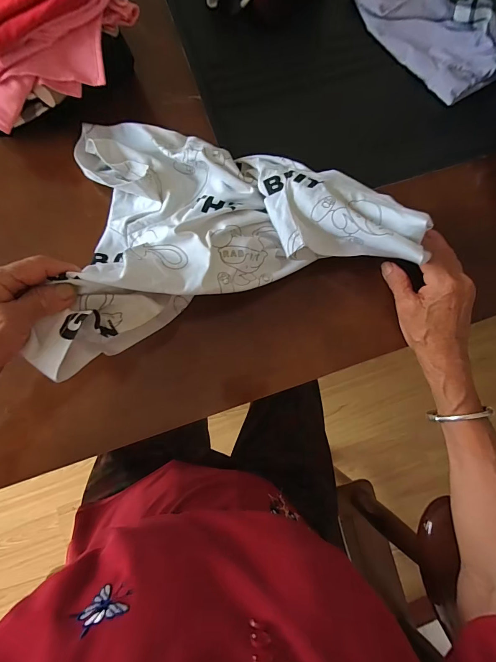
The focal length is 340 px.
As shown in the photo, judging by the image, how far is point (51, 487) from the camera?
3.364ft

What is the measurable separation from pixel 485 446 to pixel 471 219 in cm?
29.4

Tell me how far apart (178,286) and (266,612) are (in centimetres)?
25.3

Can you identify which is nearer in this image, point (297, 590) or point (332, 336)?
point (297, 590)

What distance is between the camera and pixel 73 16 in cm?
31.5

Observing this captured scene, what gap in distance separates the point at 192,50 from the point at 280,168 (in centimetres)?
22.6

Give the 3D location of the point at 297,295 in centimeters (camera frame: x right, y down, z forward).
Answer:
(5.6, -4.0, 38.3)

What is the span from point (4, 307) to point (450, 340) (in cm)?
38.8

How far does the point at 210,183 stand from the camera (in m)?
0.365

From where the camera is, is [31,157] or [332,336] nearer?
[332,336]

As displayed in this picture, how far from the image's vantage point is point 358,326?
36.9cm

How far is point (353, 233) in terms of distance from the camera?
32.5 cm

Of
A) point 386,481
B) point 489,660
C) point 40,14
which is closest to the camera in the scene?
point 489,660

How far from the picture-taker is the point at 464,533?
12.38 inches

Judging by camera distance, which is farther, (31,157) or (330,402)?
(330,402)

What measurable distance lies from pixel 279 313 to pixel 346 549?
0.418 m

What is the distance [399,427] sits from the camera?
995 mm

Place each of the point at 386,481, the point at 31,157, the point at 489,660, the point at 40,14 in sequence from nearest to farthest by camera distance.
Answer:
the point at 489,660 → the point at 40,14 → the point at 31,157 → the point at 386,481

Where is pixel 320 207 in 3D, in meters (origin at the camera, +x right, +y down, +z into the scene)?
(0.070, -0.119, 0.328)

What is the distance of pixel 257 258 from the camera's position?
0.354m

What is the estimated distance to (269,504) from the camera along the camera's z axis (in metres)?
0.373

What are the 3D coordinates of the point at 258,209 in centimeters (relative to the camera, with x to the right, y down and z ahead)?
(1.1, -12.5, 35.0)

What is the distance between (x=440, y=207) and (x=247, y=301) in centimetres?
31.0
